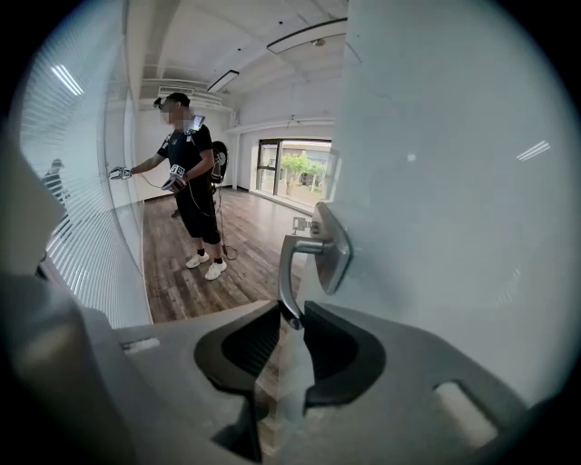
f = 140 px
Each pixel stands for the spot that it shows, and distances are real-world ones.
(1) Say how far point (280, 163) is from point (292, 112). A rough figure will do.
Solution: ~5 feet
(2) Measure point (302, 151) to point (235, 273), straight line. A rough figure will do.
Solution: ~11 feet
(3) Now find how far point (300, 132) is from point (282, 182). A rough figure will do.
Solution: ~5 feet
